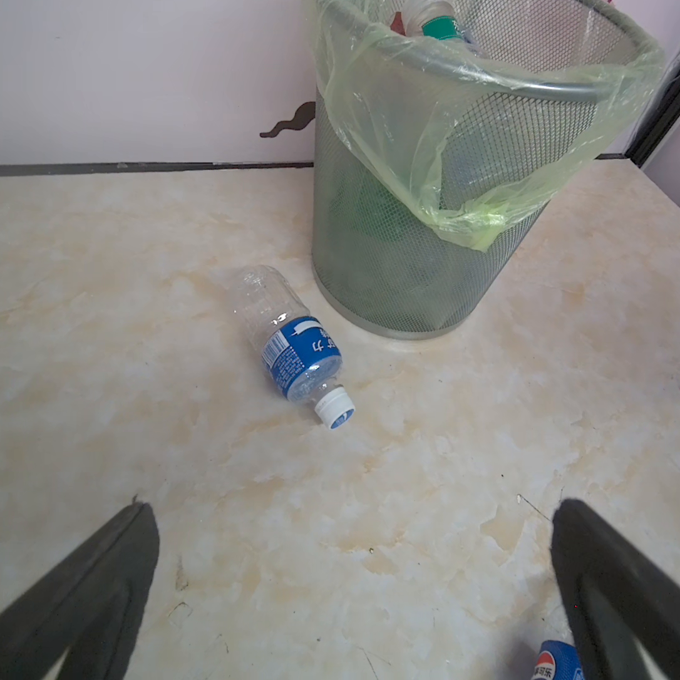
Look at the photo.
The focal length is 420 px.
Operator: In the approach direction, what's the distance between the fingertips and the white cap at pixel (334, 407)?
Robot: Around 0.214 meters
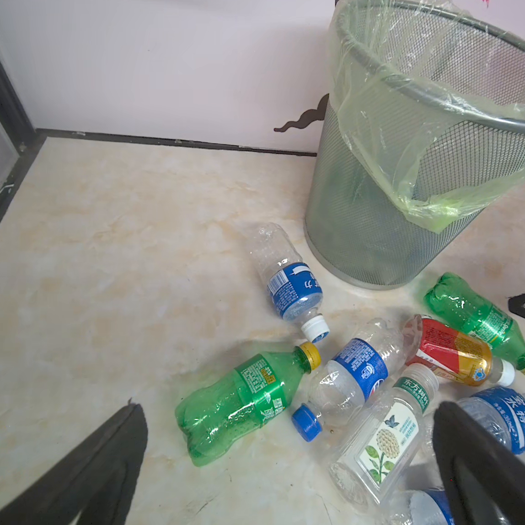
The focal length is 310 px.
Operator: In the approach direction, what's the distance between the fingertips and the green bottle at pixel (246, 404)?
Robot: Around 0.141 meters
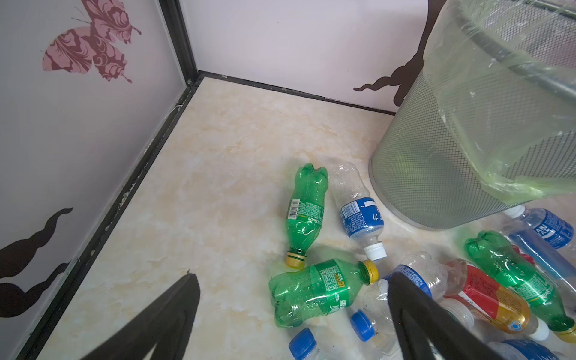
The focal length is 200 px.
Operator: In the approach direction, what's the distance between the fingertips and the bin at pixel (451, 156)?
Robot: Around 0.181 meters
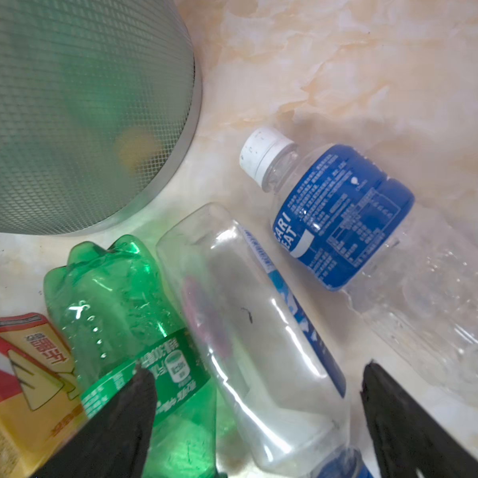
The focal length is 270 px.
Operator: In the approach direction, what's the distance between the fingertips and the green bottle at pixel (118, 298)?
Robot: Around 0.056 meters
